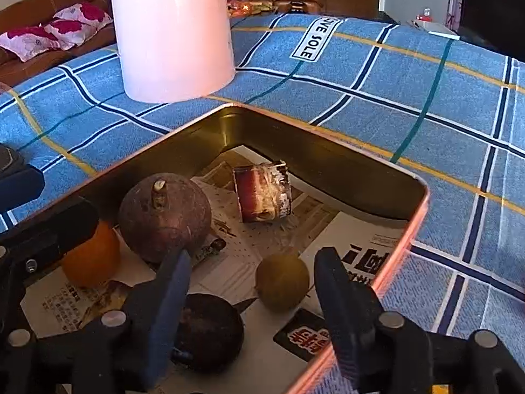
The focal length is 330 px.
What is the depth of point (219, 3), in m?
0.32
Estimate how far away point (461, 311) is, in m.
0.14
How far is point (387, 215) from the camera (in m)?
0.18
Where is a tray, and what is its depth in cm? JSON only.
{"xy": [379, 188], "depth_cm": 17.9}
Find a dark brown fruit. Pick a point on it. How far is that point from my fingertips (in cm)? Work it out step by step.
Where the fingertips would meet: at (252, 260), depth: about 12.9 cm
Dark brown fruit: at (166, 215), depth: about 15.2 cm
Ahead = object depth - fingertip depth = 15.2 - 12.9 = 2.3 cm
Right of the fingertips: about -4.0 cm
Down from the fingertips: about -1.5 cm
Total distance = sqrt(ahead^2 + right^2 + down^2) = sqrt(2.3^2 + (-4.0)^2 + (-1.5)^2) = 4.9 cm
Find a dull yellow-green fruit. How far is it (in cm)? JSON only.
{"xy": [280, 276], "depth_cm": 14.8}
